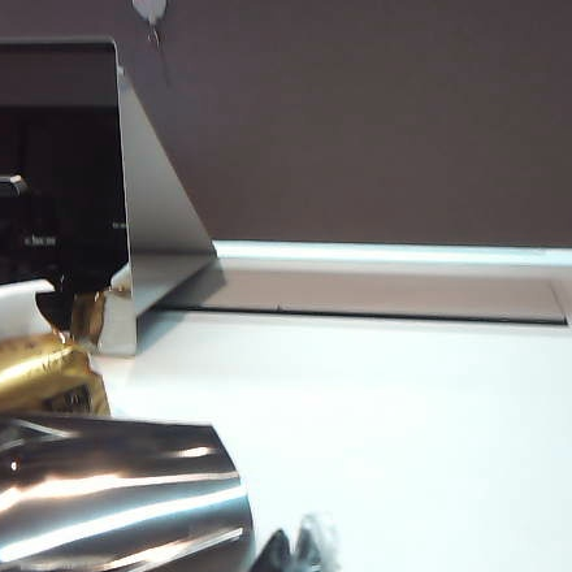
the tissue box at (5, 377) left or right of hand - left
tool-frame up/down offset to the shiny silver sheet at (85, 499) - down by 14.0 centimeters
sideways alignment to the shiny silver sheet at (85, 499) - left by 11.8 centimeters
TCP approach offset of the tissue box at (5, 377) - 19.5 centimeters
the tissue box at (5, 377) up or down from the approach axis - down
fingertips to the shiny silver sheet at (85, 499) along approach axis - 12.7 centimeters
